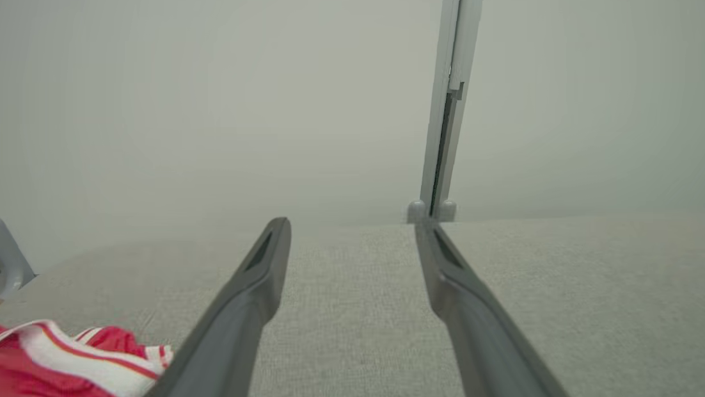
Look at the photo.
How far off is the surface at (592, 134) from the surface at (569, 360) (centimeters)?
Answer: 66.3 cm
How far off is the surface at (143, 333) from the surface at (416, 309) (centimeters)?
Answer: 22.6 cm
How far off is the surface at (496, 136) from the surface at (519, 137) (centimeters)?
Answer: 5.3 cm
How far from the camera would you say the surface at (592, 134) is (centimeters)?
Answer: 69.0 cm
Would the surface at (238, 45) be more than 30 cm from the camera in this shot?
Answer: yes
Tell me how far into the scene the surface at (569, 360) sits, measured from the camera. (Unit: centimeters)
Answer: 21.8 cm
